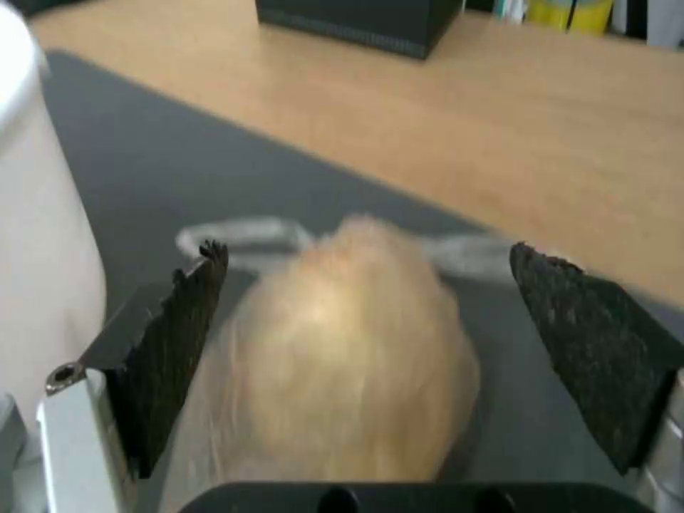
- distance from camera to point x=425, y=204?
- 218 mm from the camera.
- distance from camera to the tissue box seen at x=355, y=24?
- 344 mm from the camera.
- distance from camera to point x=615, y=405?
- 81 mm from the camera.
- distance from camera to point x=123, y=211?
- 225 mm from the camera.
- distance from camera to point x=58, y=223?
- 150 mm from the camera.
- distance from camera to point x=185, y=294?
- 98 mm from the camera.
